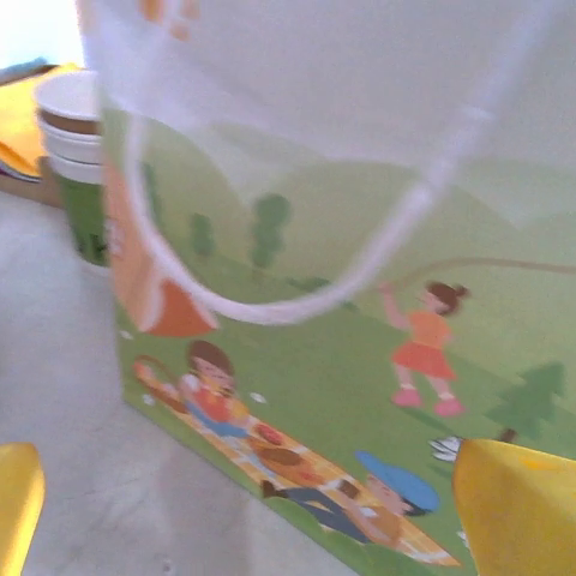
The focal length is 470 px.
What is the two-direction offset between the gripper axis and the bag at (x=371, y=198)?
right by 3.7 cm, up by 3.6 cm
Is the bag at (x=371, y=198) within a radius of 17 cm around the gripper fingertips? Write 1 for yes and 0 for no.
1
